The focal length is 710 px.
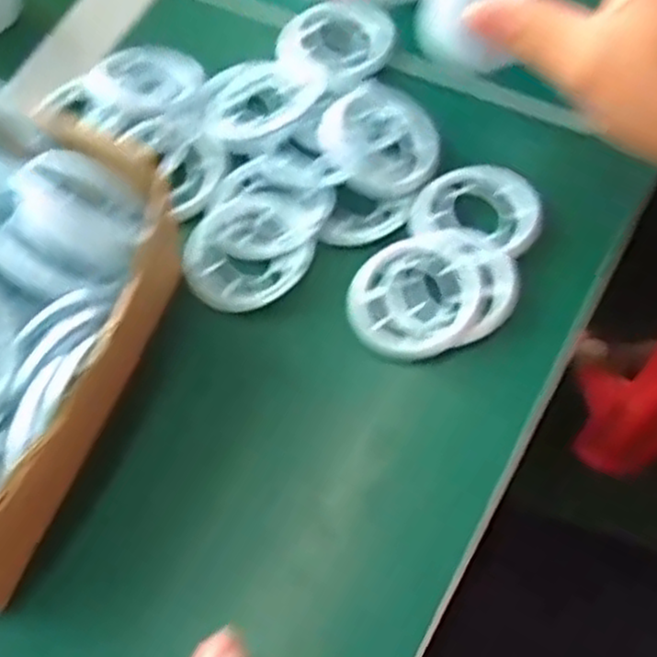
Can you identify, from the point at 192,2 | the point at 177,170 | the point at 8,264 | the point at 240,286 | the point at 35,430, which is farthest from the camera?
the point at 192,2

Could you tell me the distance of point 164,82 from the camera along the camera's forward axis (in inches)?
16.37

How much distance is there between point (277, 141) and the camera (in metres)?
0.39

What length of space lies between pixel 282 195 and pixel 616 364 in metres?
0.74

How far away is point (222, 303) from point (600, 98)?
176 millimetres

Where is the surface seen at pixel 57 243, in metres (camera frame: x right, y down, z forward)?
(-0.111, -0.032, 0.294)

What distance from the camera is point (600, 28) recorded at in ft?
0.98

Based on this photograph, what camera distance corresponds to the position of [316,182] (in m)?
0.38

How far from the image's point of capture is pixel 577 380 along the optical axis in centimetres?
101.8

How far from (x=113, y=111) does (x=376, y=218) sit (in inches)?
5.83

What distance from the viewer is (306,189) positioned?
1.231 feet

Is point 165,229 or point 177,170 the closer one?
point 165,229

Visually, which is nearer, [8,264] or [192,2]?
[8,264]

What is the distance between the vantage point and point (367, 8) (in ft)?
1.47

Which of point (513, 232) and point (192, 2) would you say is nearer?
point (513, 232)

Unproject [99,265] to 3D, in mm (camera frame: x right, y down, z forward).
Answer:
(-96, -24, 299)

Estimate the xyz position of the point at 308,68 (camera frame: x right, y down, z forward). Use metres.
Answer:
(-0.014, -0.134, 0.421)

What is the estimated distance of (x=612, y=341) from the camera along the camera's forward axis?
3.227 feet

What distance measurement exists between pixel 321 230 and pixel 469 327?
88 millimetres

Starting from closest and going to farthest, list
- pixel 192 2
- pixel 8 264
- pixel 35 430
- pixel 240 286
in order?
pixel 35 430
pixel 8 264
pixel 240 286
pixel 192 2

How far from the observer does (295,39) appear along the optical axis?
1.429 feet

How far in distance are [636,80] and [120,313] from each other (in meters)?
0.21
